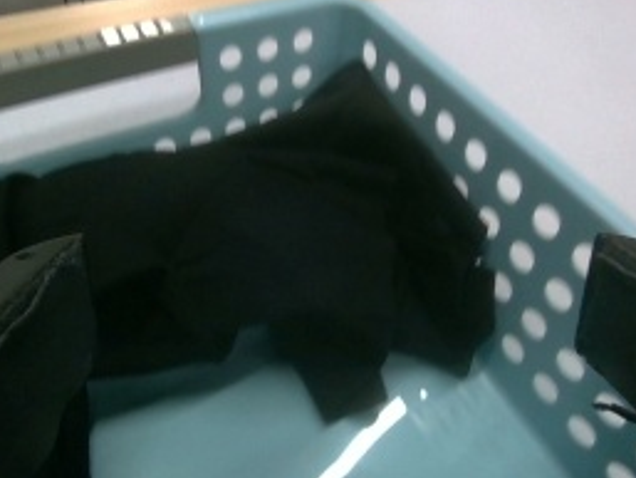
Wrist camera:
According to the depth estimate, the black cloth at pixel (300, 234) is 0.170 m from the camera.
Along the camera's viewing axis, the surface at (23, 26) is 0.349 m out.
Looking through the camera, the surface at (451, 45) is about 0.347 m away.
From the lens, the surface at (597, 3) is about 0.406 m away.
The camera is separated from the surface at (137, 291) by 0.157 m.
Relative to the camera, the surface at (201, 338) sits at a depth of 0.163 m.
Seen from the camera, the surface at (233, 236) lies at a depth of 0.164 m.
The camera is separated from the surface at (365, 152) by 0.184 m.
